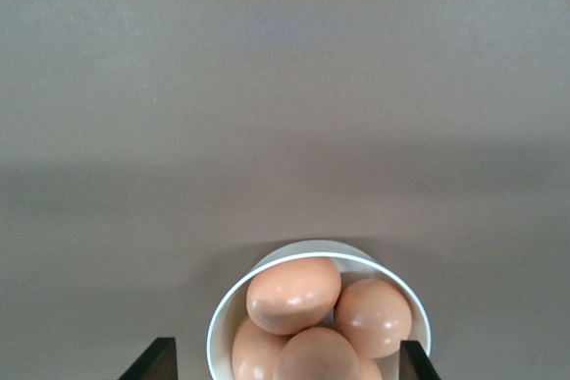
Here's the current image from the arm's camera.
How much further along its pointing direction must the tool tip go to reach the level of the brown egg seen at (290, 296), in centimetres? 3.5
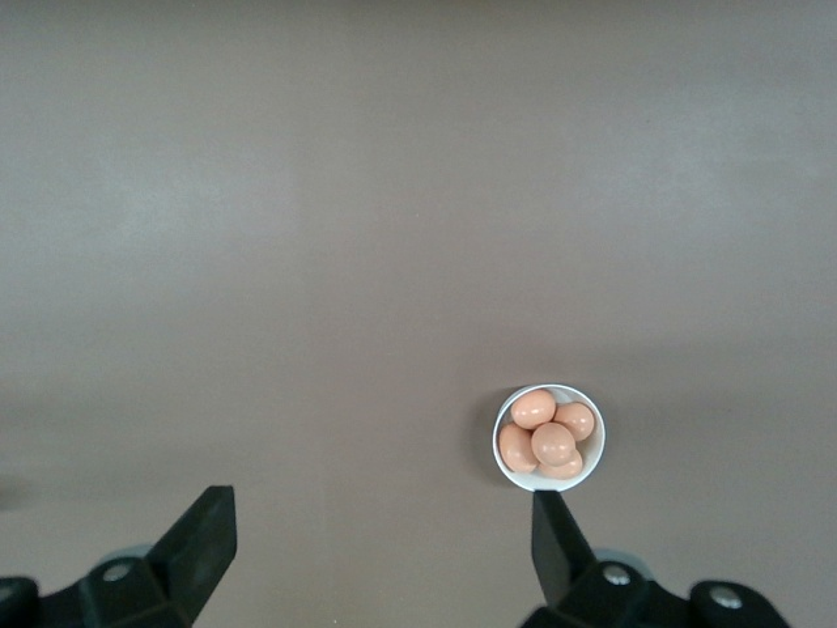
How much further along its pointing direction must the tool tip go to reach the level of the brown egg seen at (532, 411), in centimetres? 35.5
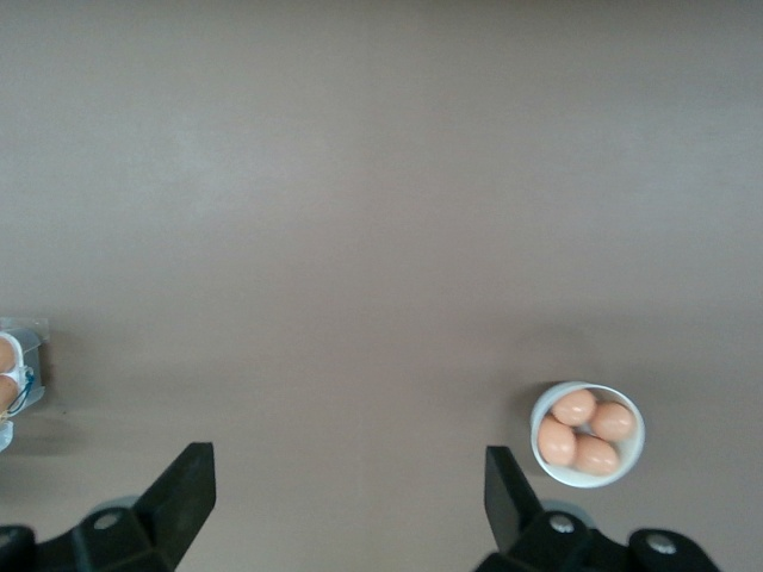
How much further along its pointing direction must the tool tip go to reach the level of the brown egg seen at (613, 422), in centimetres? 31.9
